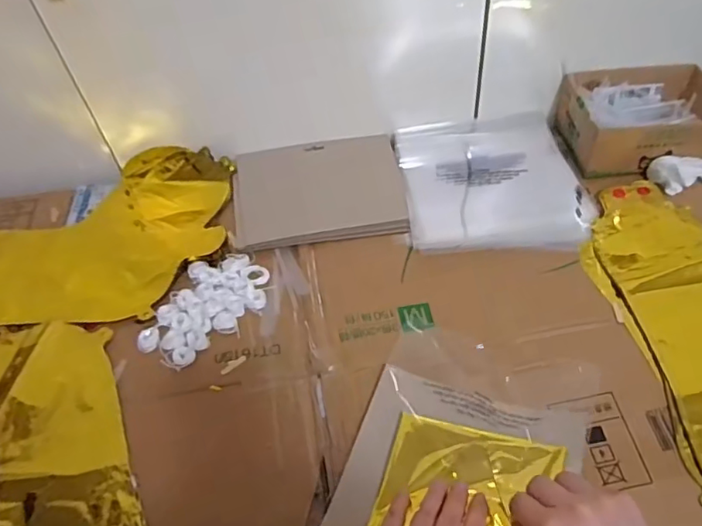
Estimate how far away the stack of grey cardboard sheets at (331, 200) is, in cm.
65.2
